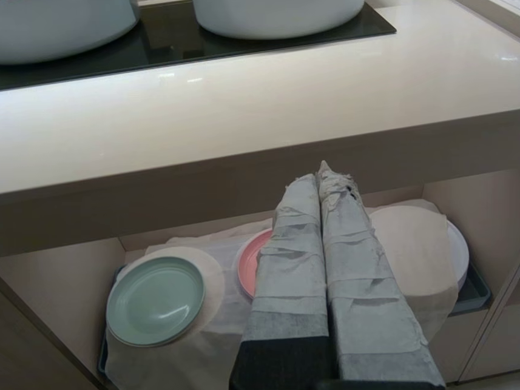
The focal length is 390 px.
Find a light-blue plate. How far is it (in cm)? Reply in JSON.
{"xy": [156, 296], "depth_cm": 77.2}
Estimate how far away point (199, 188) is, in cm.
43.6
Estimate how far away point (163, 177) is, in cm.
41.8
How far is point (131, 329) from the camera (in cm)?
72.5
